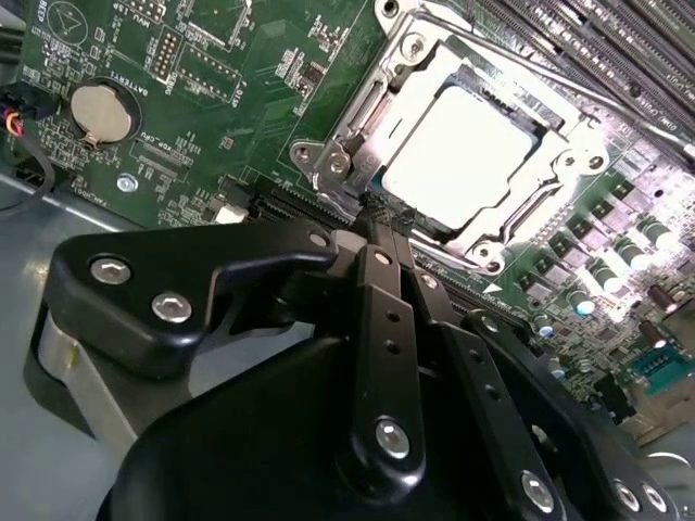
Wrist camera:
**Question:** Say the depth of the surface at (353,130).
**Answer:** 14.8 cm

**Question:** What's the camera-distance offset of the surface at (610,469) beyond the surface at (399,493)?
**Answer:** 2.1 cm

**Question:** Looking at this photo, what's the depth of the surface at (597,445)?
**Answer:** 8.5 cm

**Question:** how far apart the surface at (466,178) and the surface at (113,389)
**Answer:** 12.9 cm

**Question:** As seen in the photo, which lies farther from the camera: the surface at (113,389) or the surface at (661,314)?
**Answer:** the surface at (661,314)

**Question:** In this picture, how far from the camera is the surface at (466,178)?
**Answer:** 15.5 cm

